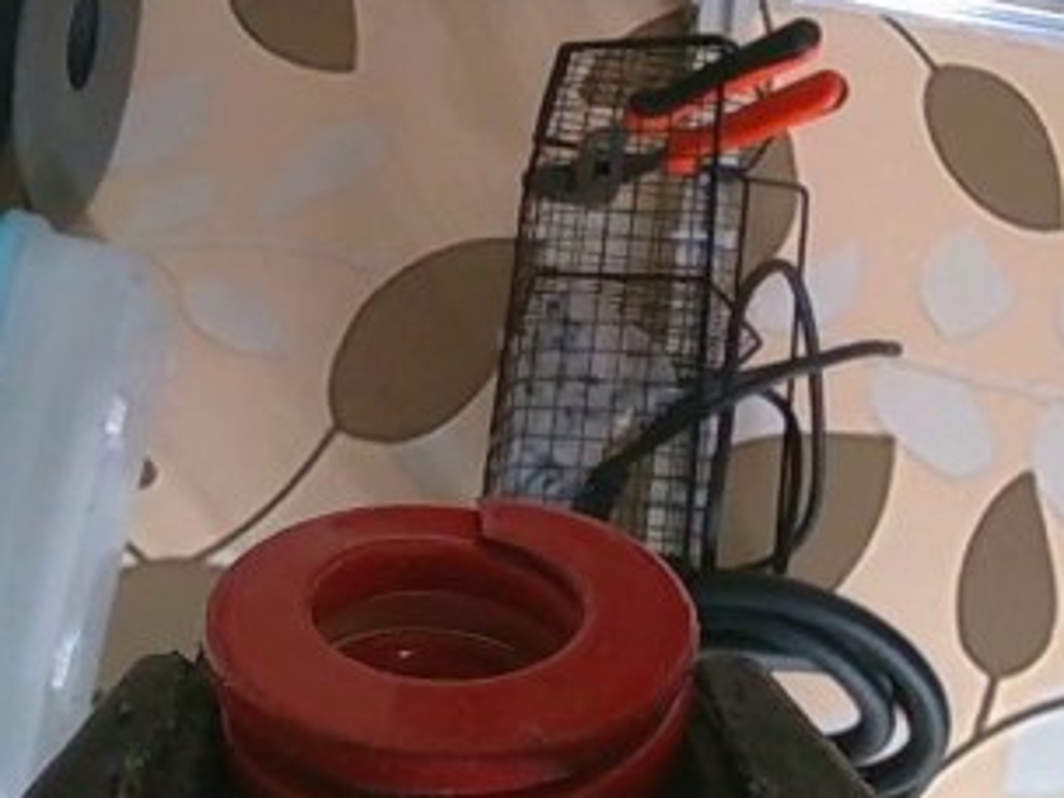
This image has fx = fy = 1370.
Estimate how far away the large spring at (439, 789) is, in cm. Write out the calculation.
Real size ~ 2.6 cm
Opposite edges: (236, 789), (663, 789)
Apparent size = 663 - 236 = 427 px
Distance = focal length * real size / apparent size = 1370 * 2.6 / 427 = 8.3 cm
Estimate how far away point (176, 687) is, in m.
0.081
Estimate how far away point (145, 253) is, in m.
0.783
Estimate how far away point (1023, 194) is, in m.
0.814
